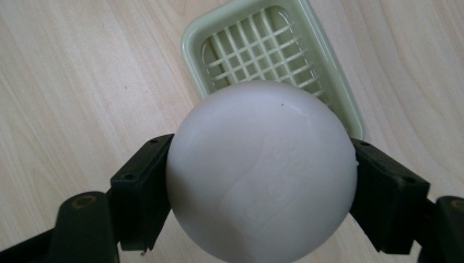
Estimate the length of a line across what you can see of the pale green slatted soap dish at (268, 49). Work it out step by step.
Actual size: about 10.1 cm
Edges: (185, 31), (342, 72)
Size in pixels = sqrt((342 - 185)^2 + (72 - 31)^2) = 162 px
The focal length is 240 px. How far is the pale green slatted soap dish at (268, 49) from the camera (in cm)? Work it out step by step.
Distance from the camera = focal length * actual size / size in pixels = 240 * 10.1 / 162 = 15.0 cm
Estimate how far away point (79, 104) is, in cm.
19.1
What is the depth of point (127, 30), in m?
0.185
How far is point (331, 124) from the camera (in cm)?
7.4
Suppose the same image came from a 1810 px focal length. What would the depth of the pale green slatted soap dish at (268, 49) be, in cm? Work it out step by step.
Distance from the camera = focal length * actual size / size in pixels = 1810 * 10.1 / 162 = 112.8 cm
